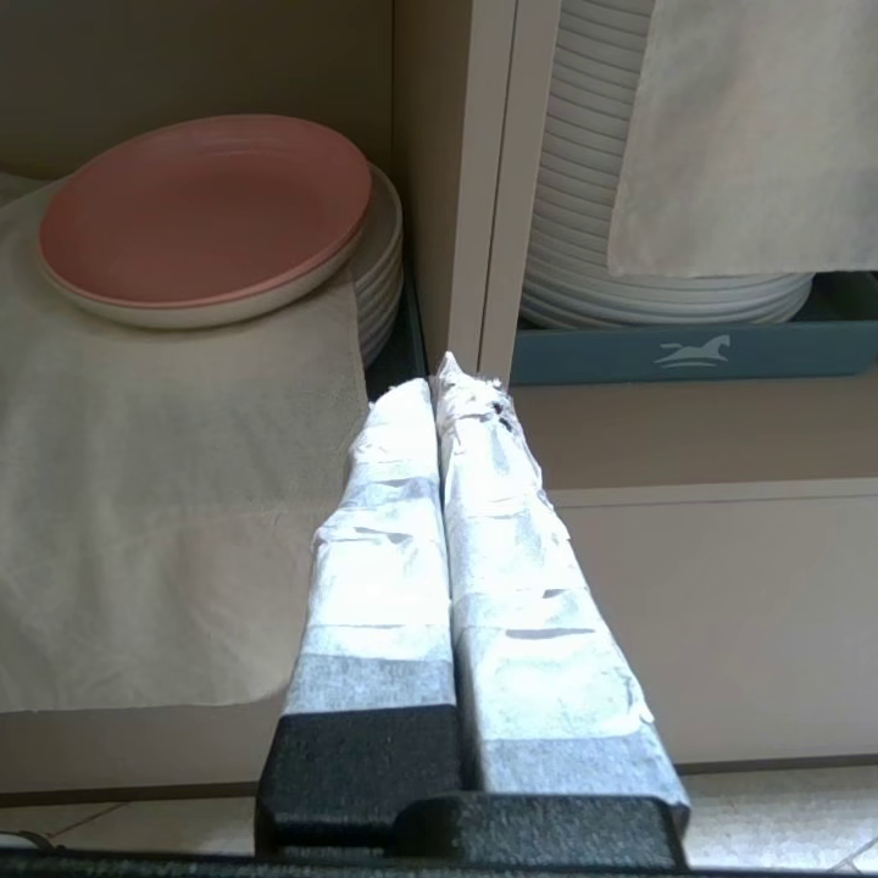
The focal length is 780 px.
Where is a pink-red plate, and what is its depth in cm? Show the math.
Position in the image: (201, 223)
Endpoints: (41, 255), (370, 189)
Size in pixels = sqrt((370 - 41)**2 + (255 - 189)**2) = 336 px
True size ~ 18.0 cm
Depth = focal length * true size / size in pixels = 780 * 18.0 / 336 = 41.8 cm
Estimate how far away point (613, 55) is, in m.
0.356
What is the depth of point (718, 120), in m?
0.370
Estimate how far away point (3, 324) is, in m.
0.408
